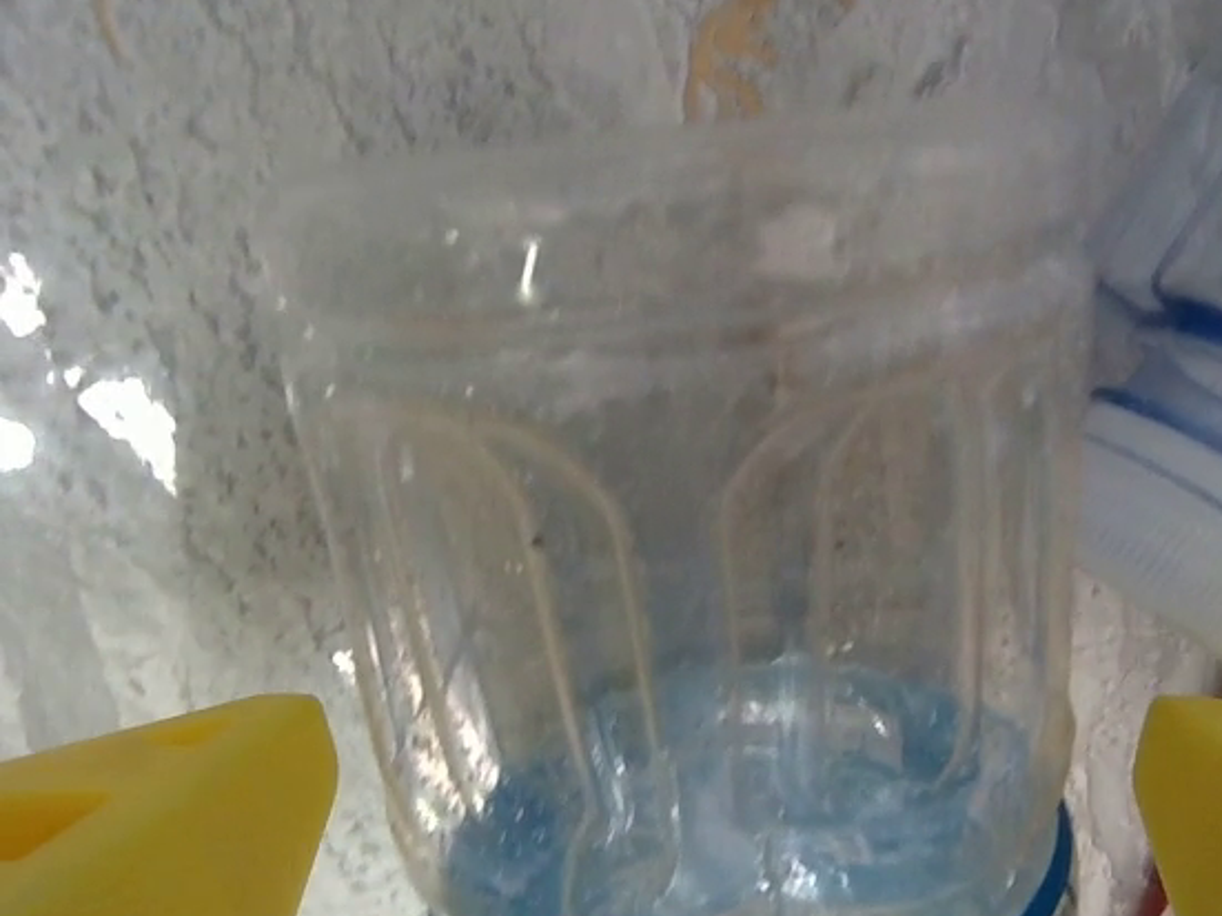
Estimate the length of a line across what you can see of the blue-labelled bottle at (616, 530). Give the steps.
Real span: about 10.3 cm
Edges: (324, 530), (1067, 530)
Span in pixels = 1067 - 324 = 743 px
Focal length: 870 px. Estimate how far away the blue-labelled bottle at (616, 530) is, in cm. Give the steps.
Distance from the camera = focal length * real span / span in pixels = 870 * 10.3 / 743 = 12.1 cm
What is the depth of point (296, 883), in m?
0.087
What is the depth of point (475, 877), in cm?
10.9
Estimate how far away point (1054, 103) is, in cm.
11.3
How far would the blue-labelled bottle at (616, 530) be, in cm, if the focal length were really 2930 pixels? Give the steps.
Distance from the camera = focal length * real span / span in pixels = 2930 * 10.3 / 743 = 40.6 cm
